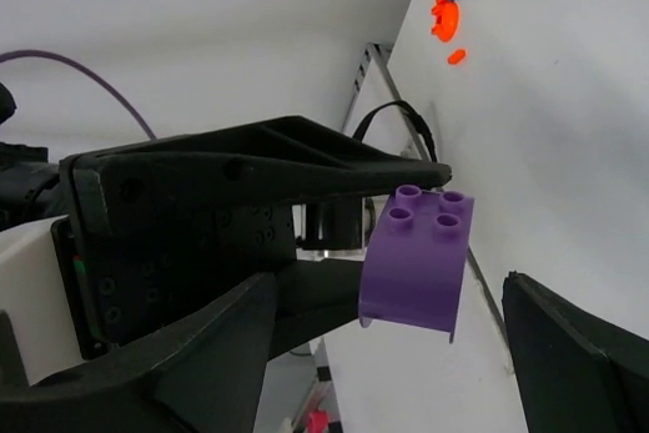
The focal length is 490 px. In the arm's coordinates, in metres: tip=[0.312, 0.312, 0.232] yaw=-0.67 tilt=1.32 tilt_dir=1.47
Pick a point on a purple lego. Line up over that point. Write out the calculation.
Purple lego: at (412, 272)
Spot straight below the gripper: right of the image
Error right in the image ≈ -0.001 m
Error up in the image ≈ 0.003 m
Image right, in the arm's axes = (cos(yaw), sin(yaw)) = (cos(-0.67), sin(-0.67)) = (0.784, -0.621)
Image up, in the arm's axes = (-sin(yaw), cos(yaw)) = (0.621, 0.784)
Move = error right × image right + error up × image up = -0.001 × (0.784, -0.621) + 0.003 × (0.621, 0.784) = (0.001, 0.003) m
Target = tip + move = (0.312, 0.312) + (0.001, 0.003) = (0.313, 0.315) m
Distance to move = √(0.001² + 0.003²) = 0.003 m
Lined up to begin with (within 0.02 m)? 0.003 < 0.02, so yes
